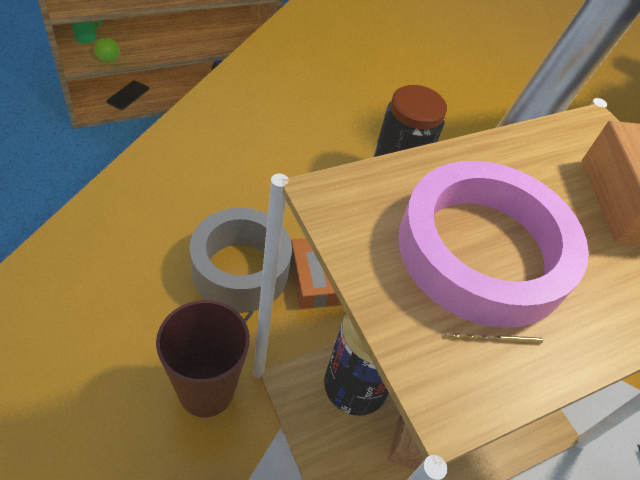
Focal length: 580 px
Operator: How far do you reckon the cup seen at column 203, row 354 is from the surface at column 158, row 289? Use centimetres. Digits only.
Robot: 10.9
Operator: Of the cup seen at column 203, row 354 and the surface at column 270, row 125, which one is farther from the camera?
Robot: surface at column 270, row 125
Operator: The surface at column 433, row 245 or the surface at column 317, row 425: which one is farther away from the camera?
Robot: surface at column 317, row 425
